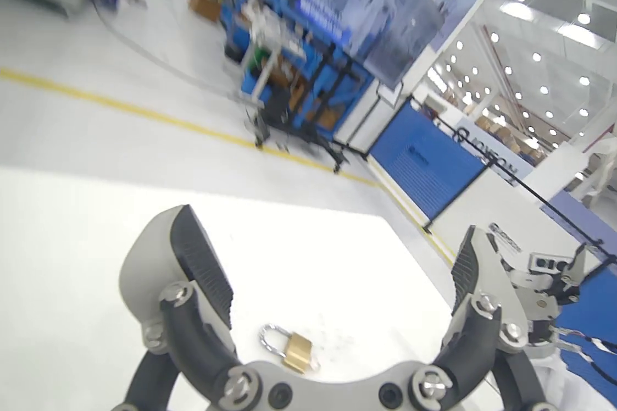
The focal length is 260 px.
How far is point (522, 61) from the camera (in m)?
5.48
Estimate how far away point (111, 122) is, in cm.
149.4
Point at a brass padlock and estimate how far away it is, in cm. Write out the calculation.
Position in the image: (296, 356)
Edge pixels: (260, 330), (310, 361)
Span in the image = √((310 − 260)² + (361 − 330)²) = 59 px
Physical span ≈ 7.9 cm
Distance = focal length × physical span / span in the image = 260 × 7.9 / 59 = 34.8 cm
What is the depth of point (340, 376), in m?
0.37
